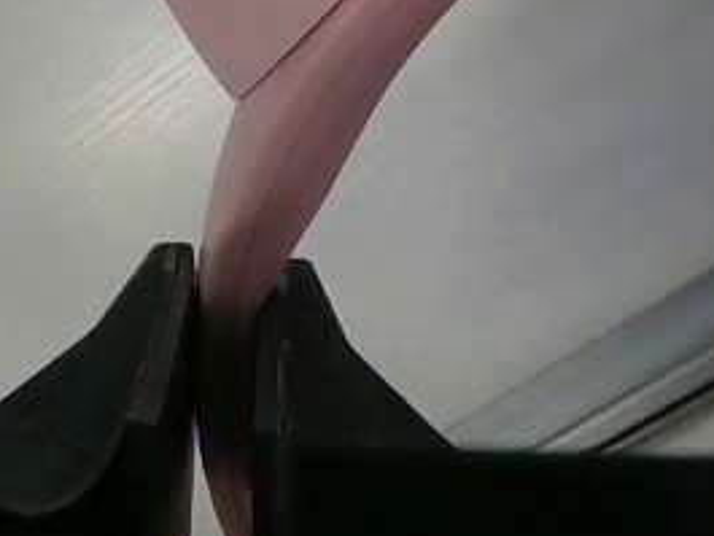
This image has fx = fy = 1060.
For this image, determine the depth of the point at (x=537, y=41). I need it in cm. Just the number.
36
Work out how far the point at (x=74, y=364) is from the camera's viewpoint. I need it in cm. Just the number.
10
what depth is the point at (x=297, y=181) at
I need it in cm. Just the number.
12
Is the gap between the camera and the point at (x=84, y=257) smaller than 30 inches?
yes
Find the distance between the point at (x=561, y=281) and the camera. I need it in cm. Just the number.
38
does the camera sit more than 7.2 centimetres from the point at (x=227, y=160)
yes
